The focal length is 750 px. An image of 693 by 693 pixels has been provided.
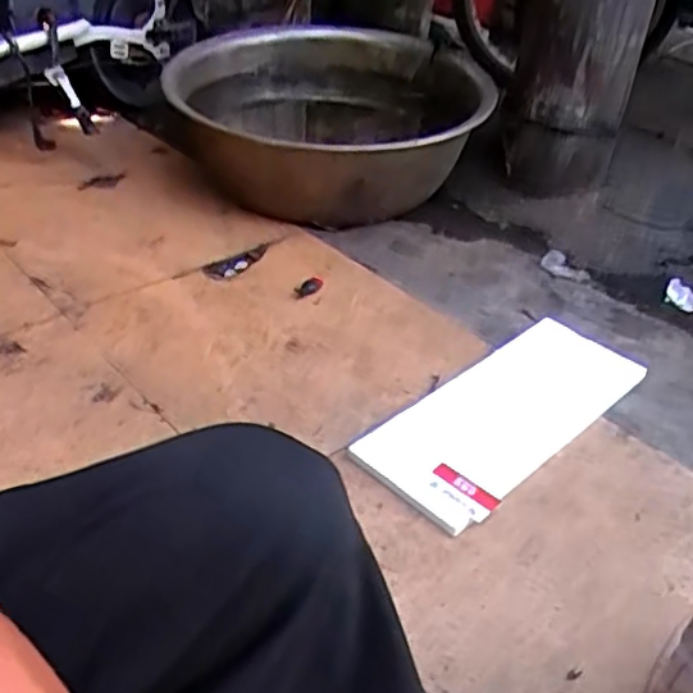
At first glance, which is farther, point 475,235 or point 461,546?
point 475,235

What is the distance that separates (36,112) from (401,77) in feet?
2.80

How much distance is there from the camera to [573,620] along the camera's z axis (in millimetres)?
796

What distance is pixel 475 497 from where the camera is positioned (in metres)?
0.91

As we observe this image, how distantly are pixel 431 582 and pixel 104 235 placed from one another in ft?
3.14

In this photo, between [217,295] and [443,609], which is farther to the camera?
[217,295]

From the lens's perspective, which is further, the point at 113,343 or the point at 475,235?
the point at 475,235

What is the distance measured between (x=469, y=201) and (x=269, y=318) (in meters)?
0.67

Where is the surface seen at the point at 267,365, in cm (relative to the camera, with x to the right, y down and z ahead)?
(-12.6, 3.0, 119.1)

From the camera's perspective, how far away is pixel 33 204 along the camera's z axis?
1.54 meters

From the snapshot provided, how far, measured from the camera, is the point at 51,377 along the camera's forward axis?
1.05 m

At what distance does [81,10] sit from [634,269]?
1.32 meters

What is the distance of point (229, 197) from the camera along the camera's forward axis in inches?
64.68

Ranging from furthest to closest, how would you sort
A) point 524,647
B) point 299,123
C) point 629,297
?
point 299,123 → point 629,297 → point 524,647

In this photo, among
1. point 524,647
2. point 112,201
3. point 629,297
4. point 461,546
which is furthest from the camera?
point 112,201

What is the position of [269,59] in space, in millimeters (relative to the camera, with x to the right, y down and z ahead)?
(-178, -664, 1745)

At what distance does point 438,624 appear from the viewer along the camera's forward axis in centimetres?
78.4

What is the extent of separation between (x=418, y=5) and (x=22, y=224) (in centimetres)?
147.9

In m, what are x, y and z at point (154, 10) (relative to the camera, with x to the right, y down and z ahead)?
(-0.467, -0.816, 1.824)

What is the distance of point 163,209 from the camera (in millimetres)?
1544

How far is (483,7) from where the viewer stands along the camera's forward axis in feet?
8.81

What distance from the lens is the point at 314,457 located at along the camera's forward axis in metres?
0.38

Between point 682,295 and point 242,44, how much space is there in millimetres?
1142
